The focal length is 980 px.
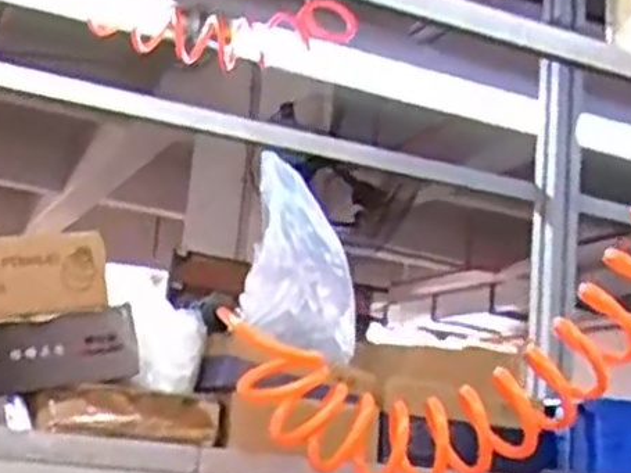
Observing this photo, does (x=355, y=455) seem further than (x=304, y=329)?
No

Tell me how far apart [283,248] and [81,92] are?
0.391m

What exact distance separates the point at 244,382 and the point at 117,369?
0.110 metres

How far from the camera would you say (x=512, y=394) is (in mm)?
704

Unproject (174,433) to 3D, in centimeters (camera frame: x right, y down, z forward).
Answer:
(-10.4, 14.5, 71.6)

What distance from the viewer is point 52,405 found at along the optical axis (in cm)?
69.9

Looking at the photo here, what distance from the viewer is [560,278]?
1.277 m

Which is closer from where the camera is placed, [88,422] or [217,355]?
[88,422]

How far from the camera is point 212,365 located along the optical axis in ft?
2.557

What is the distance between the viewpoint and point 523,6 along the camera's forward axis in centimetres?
152.4

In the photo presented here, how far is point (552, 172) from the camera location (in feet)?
4.245

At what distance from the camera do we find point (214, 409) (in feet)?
2.422

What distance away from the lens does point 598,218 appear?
1291mm

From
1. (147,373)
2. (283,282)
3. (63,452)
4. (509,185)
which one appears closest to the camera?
(63,452)

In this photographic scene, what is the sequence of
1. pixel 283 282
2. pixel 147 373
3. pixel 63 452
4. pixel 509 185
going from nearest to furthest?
pixel 63 452 → pixel 147 373 → pixel 283 282 → pixel 509 185

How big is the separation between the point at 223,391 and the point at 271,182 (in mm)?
237

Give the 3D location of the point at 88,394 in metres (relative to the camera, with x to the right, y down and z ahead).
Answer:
(-0.165, 0.115, 0.703)

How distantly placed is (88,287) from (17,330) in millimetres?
58

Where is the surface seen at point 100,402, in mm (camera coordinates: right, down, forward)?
(-156, 121, 705)

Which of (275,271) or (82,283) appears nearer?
(82,283)

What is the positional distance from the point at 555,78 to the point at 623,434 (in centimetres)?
60.0

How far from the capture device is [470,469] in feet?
2.330

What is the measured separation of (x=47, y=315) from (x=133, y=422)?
100 millimetres
